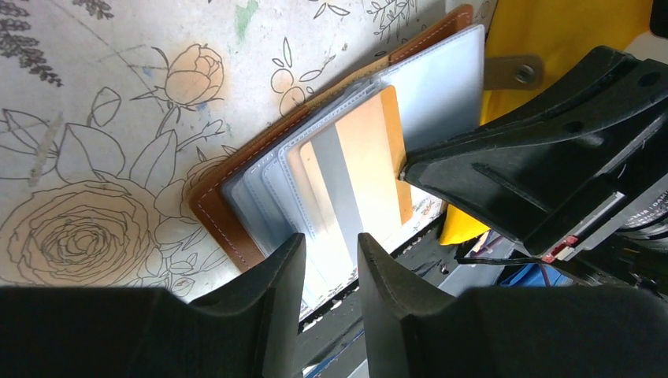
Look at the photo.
To center on the tan card at (x=369, y=153), the arm must translate right.
Laterally, the open card holder at (x=215, y=207) lies away from the gripper tips by 0.04 m to the left.
The approach depth from the fingertips to the tan card at (x=369, y=153) is about 0.03 m.
